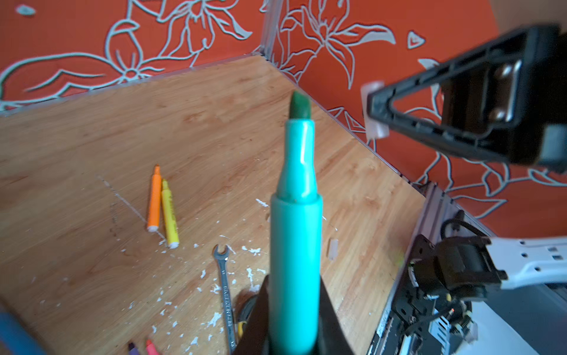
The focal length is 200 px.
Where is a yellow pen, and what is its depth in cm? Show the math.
Location: (172, 234)
Opposite edges: (164, 179), (174, 248)
Span in pixels = √((174 − 164)² + (248 − 179)²) = 70 px
Actual span ≈ 12.1 cm
Depth = focal length × actual span / span in pixels = 200 × 12.1 / 70 = 34.6 cm
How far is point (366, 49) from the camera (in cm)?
56.9
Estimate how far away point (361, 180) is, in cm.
53.0
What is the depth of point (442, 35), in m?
0.457
